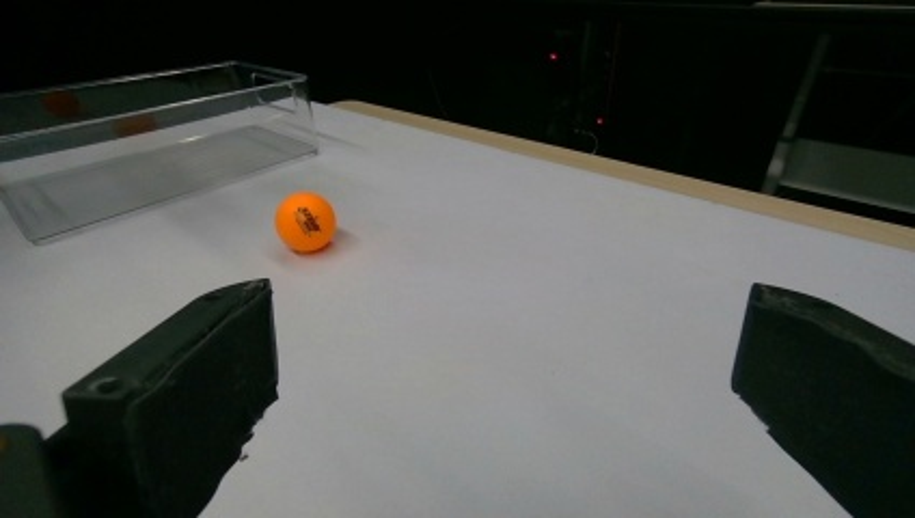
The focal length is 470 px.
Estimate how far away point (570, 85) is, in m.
1.645
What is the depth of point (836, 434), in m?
0.069
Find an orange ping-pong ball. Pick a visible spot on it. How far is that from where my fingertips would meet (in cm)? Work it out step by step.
Where the fingertips would meet: pixel (493, 286), depth ~ 11.2 cm
Orange ping-pong ball: pixel (307, 219), depth ~ 31.0 cm
Forward = object depth - fingertip depth = 31.0 - 11.2 = 19.8 cm
Right of the fingertips ~ -10.7 cm
Down from the fingertips ~ -3.3 cm
Total distance = sqrt(forward**2 + right**2 + down**2) = sqrt(19.8**2 + (-10.7)**2 + (-3.3)**2) = 22.7 cm
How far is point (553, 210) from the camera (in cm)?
37.6
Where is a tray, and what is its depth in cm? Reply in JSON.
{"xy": [121, 143], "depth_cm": 35.8}
